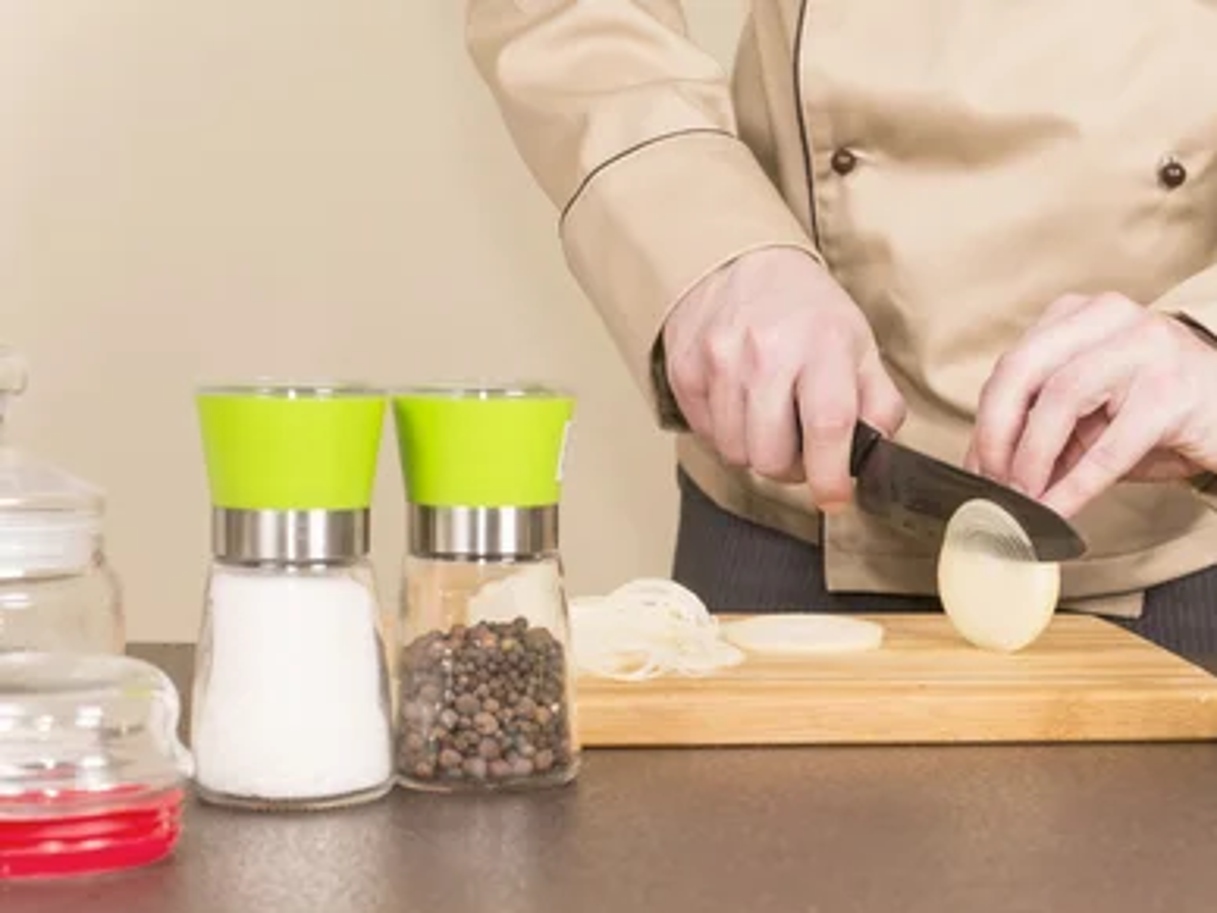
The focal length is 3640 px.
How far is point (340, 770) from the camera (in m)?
1.218
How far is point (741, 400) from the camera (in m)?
1.528
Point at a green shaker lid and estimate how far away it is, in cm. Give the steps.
Position in the image: (293, 443)
Edges: (205, 443), (377, 447)
Size in pixels = √((377 - 205)² + (447 - 443)²) = 172 px
Real size ≈ 5.6 cm
Distance from the camera = focal length · real size / size in pixels = 3640 · 5.6 / 172 = 118.5 cm
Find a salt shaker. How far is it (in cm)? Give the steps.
Position in the image: (293, 600)
Edges: (290, 384), (293, 807)
Size in pixels = √((293 - 290)² + (807 - 384)²) = 423 px
Real size ≈ 14.1 cm
Distance from the camera = focal length · real size / size in pixels = 3640 · 14.1 / 423 = 121.3 cm
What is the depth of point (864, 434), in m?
1.511
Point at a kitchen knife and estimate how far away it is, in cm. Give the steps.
Position in the image: (942, 494)
Edges: (851, 462), (1083, 544)
Size in pixels = √((1083 - 851)² + (544 - 462)²) = 246 px
Real size ≈ 10.1 cm
Distance from the camera = focal length · real size / size in pixels = 3640 · 10.1 / 246 = 149.4 cm
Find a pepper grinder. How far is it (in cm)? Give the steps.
Position in the image: (484, 591)
Edges: (481, 387), (487, 789)
Size in pixels = √((487 - 481)² + (789 - 387)²) = 402 px
Real size ≈ 13.8 cm
Distance from the camera = focal length · real size / size in pixels = 3640 · 13.8 / 402 = 125.0 cm
